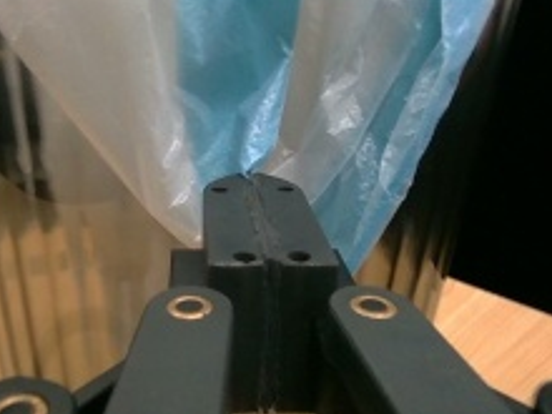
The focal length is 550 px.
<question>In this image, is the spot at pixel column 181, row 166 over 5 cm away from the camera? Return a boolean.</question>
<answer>true</answer>
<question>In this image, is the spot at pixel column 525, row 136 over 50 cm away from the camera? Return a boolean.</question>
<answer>true</answer>
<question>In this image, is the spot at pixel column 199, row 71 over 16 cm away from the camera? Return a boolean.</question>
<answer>false</answer>
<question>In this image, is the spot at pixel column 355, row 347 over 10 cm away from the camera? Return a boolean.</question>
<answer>false</answer>
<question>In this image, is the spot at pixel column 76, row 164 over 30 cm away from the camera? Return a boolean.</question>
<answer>false</answer>
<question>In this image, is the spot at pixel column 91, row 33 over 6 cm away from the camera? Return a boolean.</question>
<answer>true</answer>
